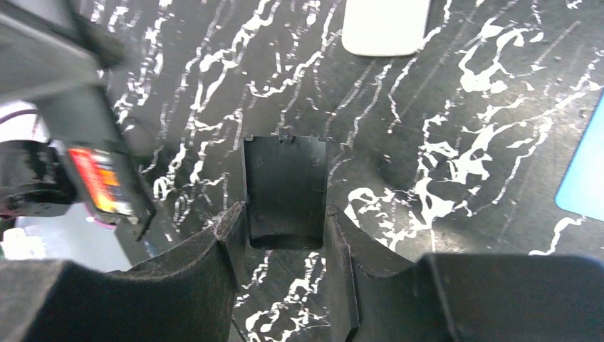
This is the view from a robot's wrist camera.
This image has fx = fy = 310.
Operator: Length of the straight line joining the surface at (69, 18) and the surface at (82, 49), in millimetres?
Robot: 16 millimetres.
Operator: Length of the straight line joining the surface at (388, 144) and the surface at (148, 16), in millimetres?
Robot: 340 millimetres.
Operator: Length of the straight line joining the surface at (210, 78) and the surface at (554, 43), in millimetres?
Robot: 282 millimetres.
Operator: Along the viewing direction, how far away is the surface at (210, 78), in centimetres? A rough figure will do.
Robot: 32 centimetres.
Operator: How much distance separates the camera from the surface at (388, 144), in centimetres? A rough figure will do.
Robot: 22 centimetres.
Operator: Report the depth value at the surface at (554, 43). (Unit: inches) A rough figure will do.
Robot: 7 inches.
